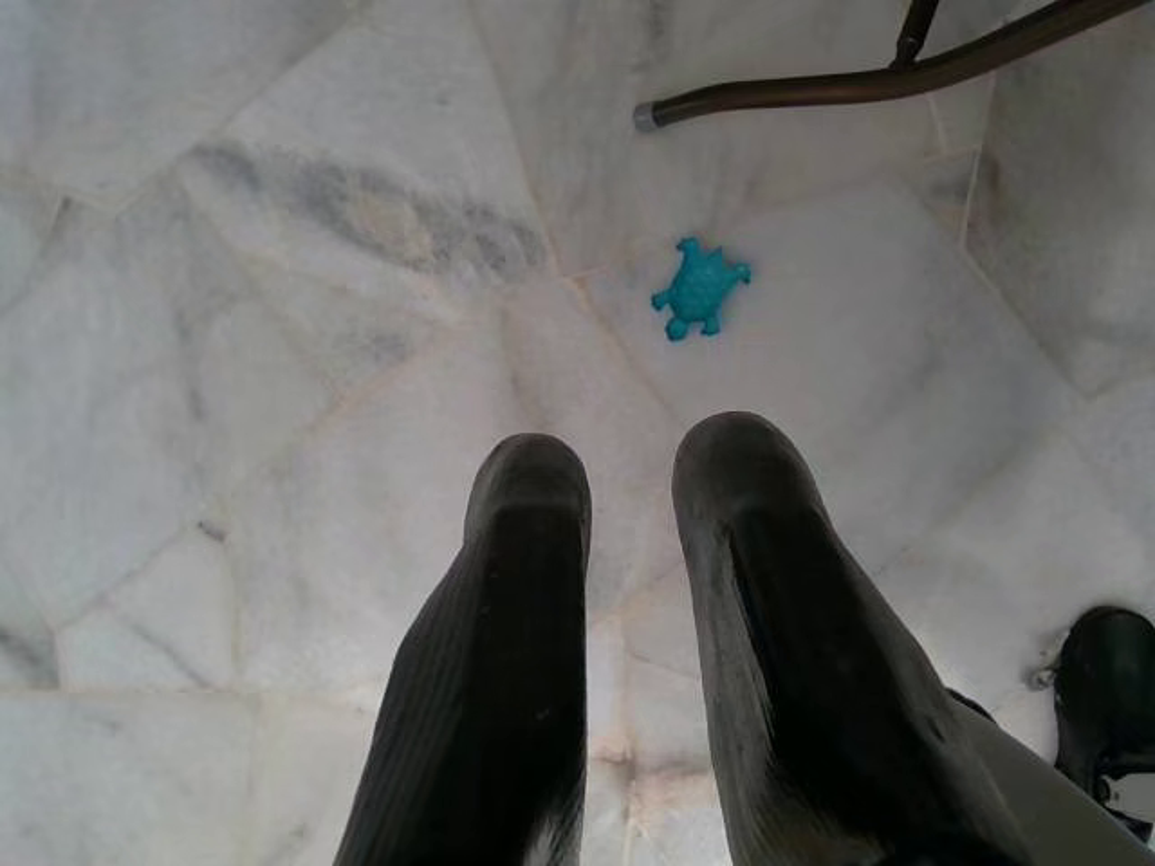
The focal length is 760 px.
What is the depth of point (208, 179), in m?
0.795
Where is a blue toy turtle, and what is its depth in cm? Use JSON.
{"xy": [699, 285], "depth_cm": 68.5}
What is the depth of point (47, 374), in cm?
81.9
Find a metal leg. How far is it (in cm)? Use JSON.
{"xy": [868, 82], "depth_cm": 53.8}
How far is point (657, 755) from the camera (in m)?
0.683
